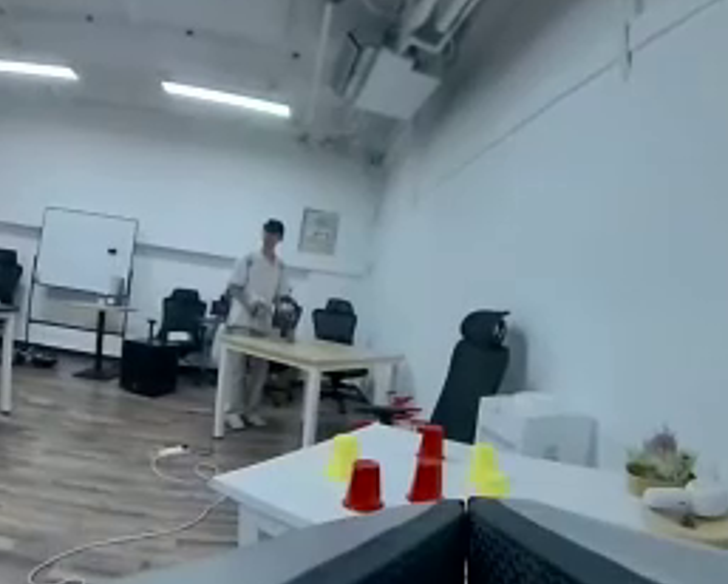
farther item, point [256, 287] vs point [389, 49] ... point [256, 287]
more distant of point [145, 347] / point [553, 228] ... point [145, 347]
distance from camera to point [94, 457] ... 2.47 m
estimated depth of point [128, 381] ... 4.07 m
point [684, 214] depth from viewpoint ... 0.99 m
